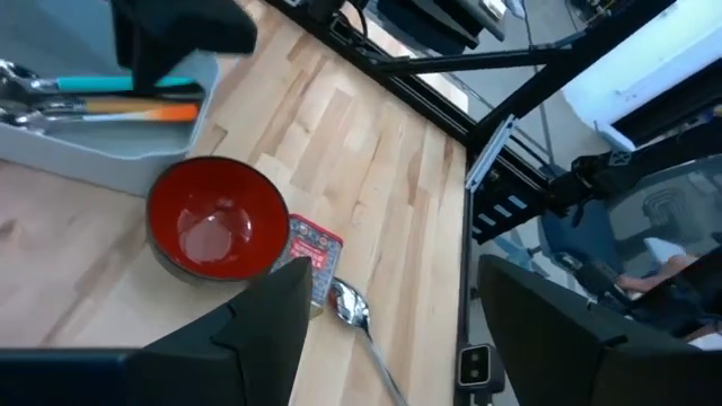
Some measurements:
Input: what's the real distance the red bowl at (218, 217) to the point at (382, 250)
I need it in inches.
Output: 8in
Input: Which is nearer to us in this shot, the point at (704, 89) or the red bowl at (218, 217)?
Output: The red bowl at (218, 217)
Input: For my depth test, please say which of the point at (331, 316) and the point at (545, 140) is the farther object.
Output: The point at (545, 140)
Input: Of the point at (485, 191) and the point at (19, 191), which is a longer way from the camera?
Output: The point at (485, 191)
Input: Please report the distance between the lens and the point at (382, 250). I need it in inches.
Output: 18in
